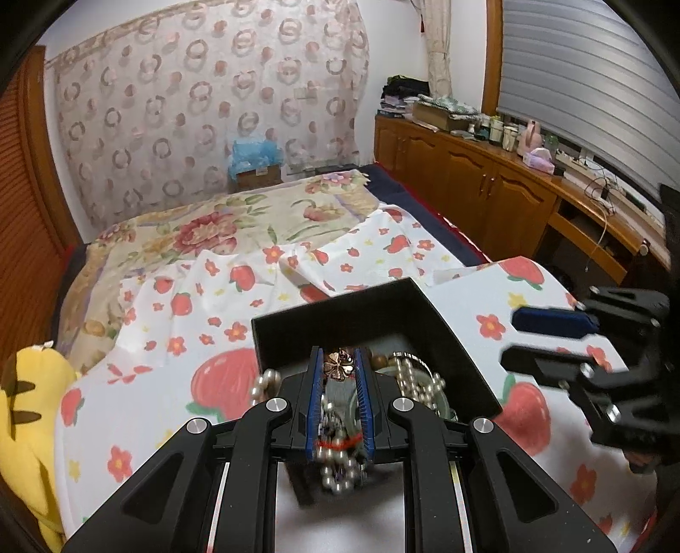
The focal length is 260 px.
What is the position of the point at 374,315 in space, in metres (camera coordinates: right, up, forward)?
(0.028, -0.021, 0.209)

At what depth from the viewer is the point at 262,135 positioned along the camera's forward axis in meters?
1.565

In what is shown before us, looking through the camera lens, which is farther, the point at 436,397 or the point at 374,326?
the point at 374,326

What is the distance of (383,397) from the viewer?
0.086 meters

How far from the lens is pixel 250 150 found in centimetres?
156.1

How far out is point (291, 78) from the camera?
134.6 centimetres

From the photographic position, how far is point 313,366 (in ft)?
0.336

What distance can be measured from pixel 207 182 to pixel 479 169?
1.767m

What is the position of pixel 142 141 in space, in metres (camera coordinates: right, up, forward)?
(-1.313, 0.989, 1.152)

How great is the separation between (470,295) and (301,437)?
0.259 m

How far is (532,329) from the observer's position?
13.1 cm

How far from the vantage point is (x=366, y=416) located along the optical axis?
0.079m

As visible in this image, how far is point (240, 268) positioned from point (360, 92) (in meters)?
1.752

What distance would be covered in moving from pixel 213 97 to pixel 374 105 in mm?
1226

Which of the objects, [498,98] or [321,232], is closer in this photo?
[321,232]

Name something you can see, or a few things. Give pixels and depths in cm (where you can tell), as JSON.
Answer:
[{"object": "floral bedspread", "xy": [204, 230], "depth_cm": 90.2}, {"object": "patterned curtain", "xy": [204, 111], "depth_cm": 125.7}, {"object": "yellow plush toy", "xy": [26, 409]}]

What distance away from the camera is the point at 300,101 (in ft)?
4.871

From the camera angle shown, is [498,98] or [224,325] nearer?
[224,325]
